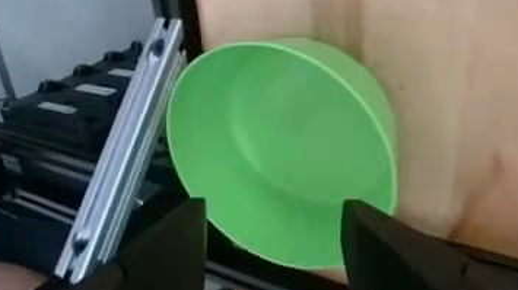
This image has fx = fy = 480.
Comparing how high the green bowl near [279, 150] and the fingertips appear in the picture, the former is higher.
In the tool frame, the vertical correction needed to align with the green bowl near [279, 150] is 0.038 m down.
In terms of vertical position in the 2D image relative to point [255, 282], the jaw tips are further up.
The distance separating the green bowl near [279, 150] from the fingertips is 0.145 m.
